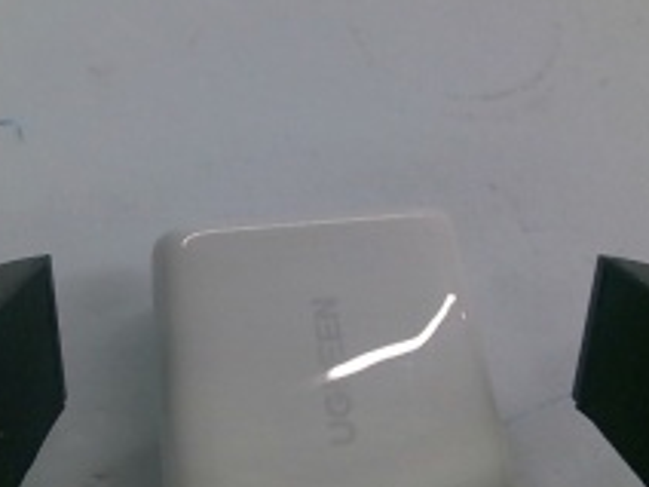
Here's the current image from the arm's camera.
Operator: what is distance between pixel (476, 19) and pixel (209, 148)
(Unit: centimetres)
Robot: About 7.1 cm
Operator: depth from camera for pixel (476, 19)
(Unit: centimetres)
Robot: About 15.9 cm
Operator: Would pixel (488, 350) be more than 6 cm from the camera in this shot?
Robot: Yes
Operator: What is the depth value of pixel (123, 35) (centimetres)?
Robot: About 14.4 cm
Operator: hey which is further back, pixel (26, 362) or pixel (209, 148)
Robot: Pixel (209, 148)
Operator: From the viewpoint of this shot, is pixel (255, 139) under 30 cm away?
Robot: Yes
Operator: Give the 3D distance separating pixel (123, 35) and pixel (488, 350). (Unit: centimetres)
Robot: About 10.1 cm
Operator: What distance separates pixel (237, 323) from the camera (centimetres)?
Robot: About 8.9 cm
